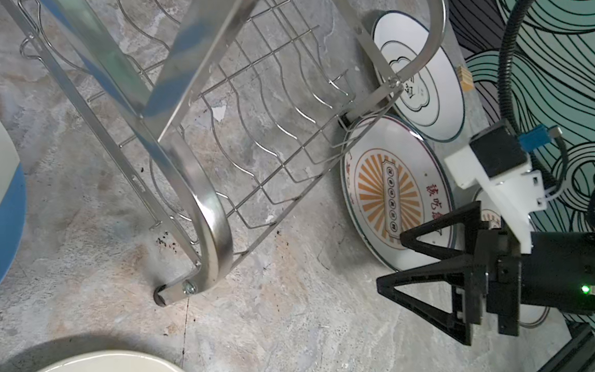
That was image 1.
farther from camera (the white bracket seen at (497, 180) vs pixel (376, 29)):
Pixel (376, 29)
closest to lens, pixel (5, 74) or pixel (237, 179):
Pixel (5, 74)
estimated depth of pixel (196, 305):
27.3cm
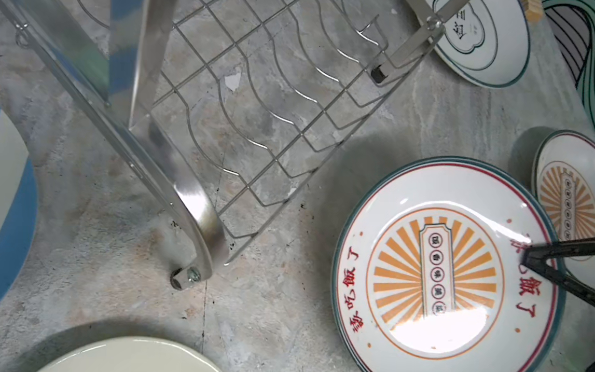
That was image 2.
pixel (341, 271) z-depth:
30.3cm
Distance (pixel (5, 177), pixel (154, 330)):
14.9cm
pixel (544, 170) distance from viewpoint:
53.3cm
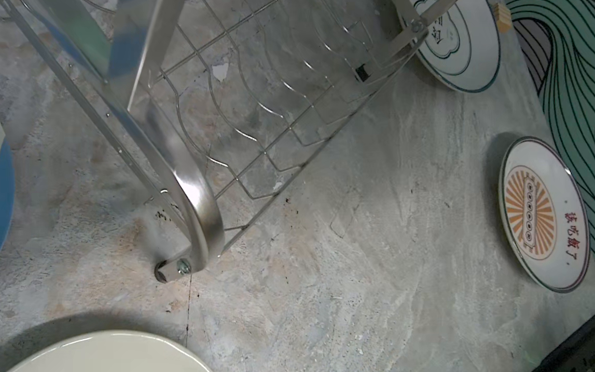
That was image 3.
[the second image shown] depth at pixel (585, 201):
56.8cm
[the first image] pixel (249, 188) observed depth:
34.9cm
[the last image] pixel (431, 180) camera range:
46.6cm
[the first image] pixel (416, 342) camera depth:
42.6cm
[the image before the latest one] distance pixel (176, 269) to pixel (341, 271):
13.8cm
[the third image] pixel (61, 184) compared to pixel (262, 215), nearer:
Pixel (61, 184)
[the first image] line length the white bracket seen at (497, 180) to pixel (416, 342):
21.2cm
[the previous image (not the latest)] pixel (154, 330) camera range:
24.1cm
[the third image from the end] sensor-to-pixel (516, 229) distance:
31.1cm
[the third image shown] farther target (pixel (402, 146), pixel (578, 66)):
Pixel (578, 66)
